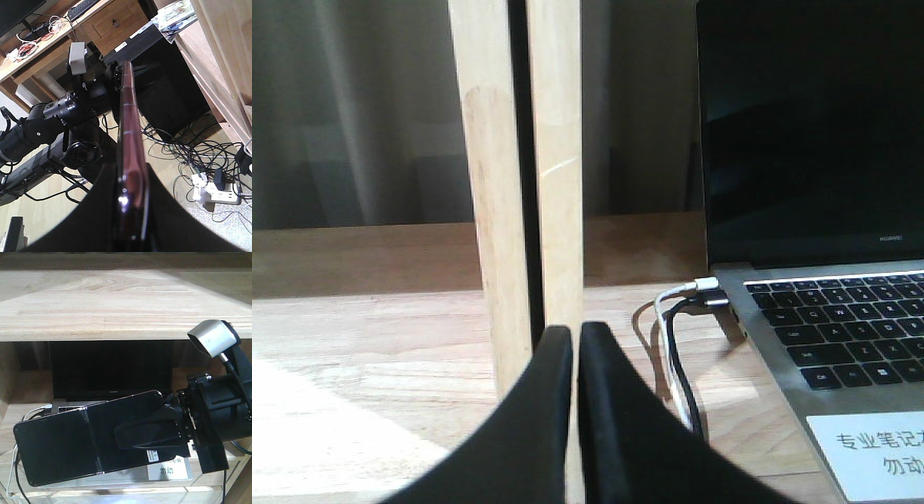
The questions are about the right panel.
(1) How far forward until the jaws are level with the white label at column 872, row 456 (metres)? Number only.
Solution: 0.100
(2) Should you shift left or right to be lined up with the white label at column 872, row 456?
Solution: right
